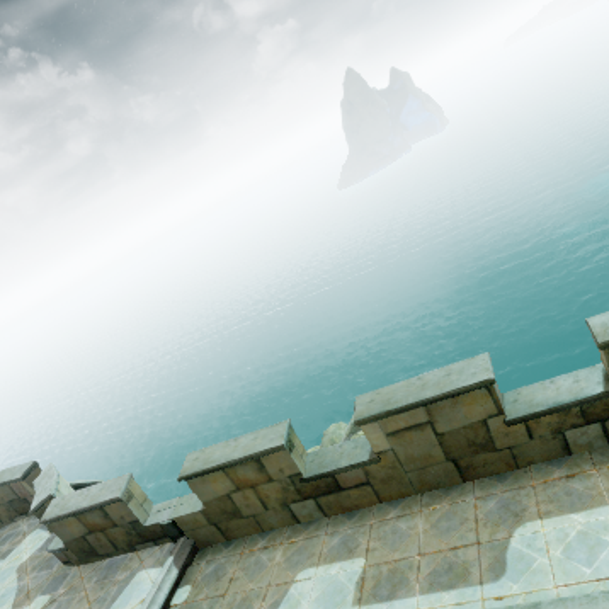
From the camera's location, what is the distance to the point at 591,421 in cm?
794

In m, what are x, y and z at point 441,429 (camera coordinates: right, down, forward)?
(2.22, 2.06, 8.54)

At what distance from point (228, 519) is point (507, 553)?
18.0 ft

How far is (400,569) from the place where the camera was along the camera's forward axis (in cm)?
774

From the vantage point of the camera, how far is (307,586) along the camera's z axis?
27.4ft

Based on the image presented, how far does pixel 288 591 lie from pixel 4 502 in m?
12.0

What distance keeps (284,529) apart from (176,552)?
230cm

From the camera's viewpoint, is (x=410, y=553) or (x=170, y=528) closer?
(x=410, y=553)

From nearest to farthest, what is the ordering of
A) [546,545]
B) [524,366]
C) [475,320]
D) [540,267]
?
[546,545] → [524,366] → [475,320] → [540,267]

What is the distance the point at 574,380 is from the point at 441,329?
231 ft

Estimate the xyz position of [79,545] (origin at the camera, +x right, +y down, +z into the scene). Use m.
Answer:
(-5.04, 5.41, 11.61)

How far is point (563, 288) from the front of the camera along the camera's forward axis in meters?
66.2

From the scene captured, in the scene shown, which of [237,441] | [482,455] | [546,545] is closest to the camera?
[546,545]

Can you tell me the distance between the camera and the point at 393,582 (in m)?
7.56

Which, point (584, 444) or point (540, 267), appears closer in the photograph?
point (584, 444)

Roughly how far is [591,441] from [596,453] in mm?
198

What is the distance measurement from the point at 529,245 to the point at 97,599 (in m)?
78.2

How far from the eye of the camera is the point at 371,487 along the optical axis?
9.28 metres

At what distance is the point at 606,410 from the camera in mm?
7828

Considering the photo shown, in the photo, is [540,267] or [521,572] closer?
[521,572]

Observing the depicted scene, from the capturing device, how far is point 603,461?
25.6 ft

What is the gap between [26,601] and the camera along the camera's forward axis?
1162 centimetres

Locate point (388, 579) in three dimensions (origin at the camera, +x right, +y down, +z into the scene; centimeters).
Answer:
(127, 417, 767)
